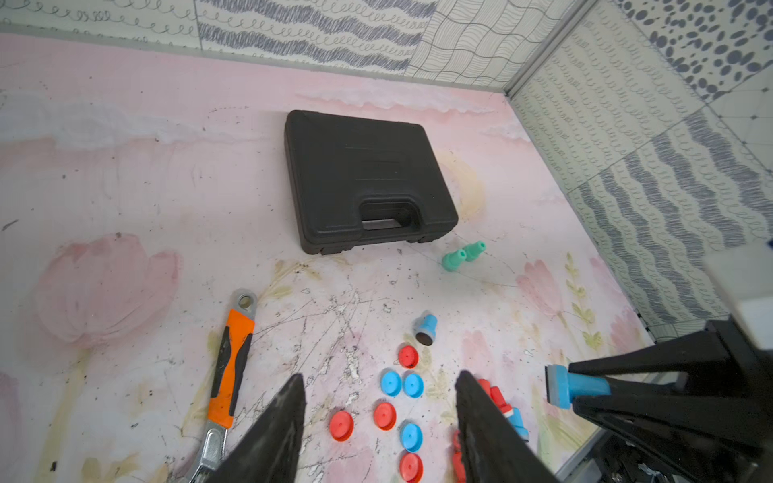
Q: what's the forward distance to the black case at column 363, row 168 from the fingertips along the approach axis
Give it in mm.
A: 311
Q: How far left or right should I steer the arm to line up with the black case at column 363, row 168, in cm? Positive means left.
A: +2.4
